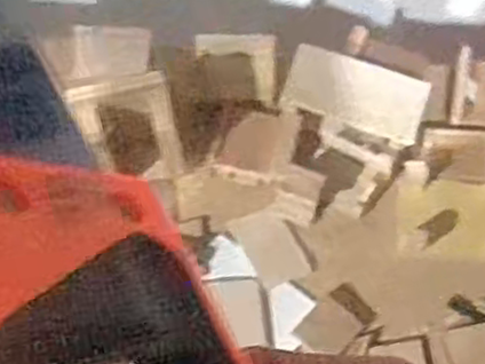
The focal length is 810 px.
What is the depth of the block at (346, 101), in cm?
78.7
